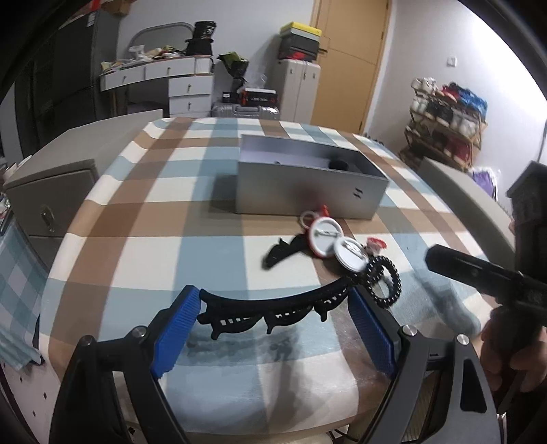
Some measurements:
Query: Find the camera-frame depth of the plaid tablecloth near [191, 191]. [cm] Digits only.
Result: 25.7
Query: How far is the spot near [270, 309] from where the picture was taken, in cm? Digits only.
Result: 11.0
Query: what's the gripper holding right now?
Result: a thin black curved item with scalloped edges
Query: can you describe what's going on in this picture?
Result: a black gripper holds a dark curved item over a table with a striped plaid cloth, where a grey box and a few small accessories sit, with drawers and a shoe rack in the background.
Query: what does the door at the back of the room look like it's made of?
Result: it looks like it's made of wood.
